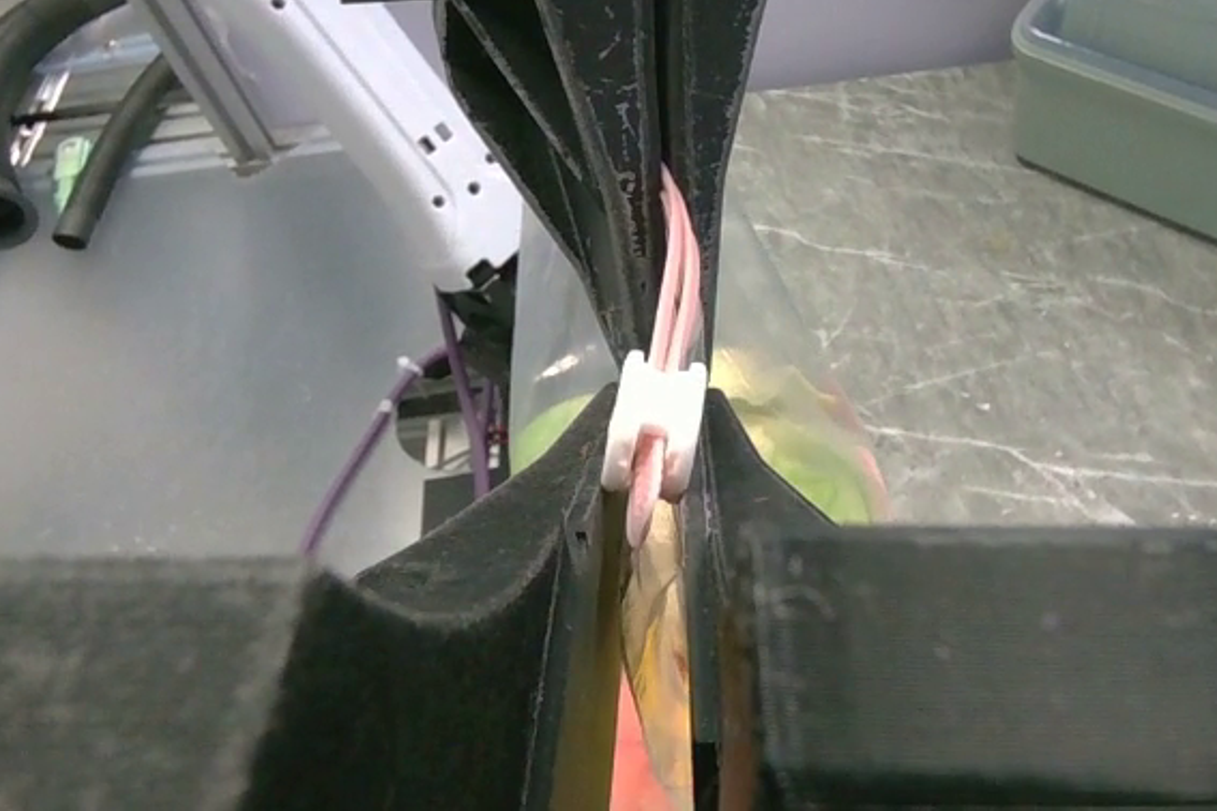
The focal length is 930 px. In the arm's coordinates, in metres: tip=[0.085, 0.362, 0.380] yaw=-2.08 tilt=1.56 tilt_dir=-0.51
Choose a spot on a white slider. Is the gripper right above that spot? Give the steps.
White slider: at (655, 419)
Going straight down, the gripper lands: below the image
Gap right in the image: about 0.001 m
Gap up in the image: about -0.014 m (measured in the arm's xy plane; from this camera angle, the point appears above the landing spot)
Image right, in the arm's axes = (cos(yaw), sin(yaw)) = (cos(-2.08), sin(-2.08)) = (-0.487, -0.873)
Image up, in the arm's axes = (-sin(yaw), cos(yaw)) = (0.873, -0.487)
Move = gap right * image right + gap up * image up = 0.001 * (-0.487, -0.873) + (-0.014) * (0.873, -0.487) = (-0.013, 0.006) m
New position = tip + move = (0.085, 0.362) + (-0.013, 0.006) = (0.072, 0.368) m
Length of the move = sqrt((-0.013)^2 + 0.006^2) = 0.014 m
Lined up (within 0.02 m)? 0.014 < 0.02, so yes
